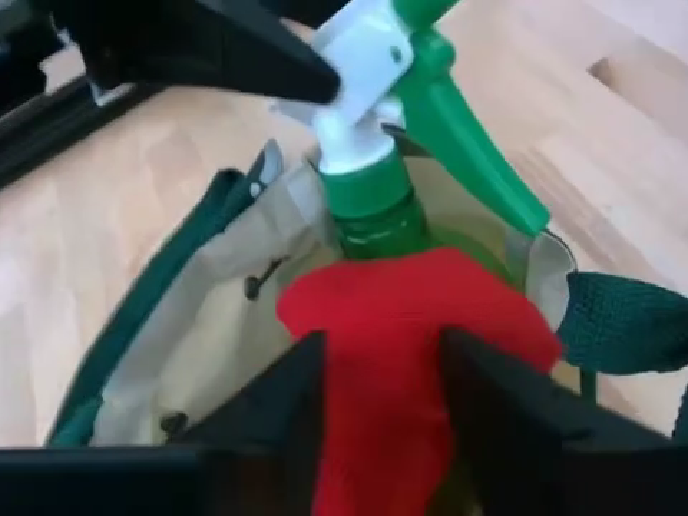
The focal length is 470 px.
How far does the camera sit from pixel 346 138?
0.14m

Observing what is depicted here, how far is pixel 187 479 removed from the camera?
0.116 ft

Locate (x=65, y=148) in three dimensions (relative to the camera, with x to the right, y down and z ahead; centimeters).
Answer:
(-28.2, -11.1, 46.2)

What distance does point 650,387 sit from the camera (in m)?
0.23

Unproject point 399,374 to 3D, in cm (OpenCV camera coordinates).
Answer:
(1.2, 2.6, 10.5)

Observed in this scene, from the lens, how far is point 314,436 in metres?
0.08

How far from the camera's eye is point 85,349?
13.47 inches

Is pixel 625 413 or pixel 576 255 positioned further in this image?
pixel 576 255

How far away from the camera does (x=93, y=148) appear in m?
0.45

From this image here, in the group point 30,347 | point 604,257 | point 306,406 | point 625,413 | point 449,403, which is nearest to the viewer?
point 306,406

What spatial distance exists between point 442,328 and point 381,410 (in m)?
0.02

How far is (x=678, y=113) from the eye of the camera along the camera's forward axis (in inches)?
11.77

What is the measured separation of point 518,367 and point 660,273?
22.8 cm

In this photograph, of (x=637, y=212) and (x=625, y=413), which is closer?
(x=625, y=413)

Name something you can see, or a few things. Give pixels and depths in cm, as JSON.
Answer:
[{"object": "red glove", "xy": [412, 310], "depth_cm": 10.9}]

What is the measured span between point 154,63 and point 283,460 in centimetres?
13.7

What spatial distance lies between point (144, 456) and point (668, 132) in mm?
353

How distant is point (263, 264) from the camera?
0.17m
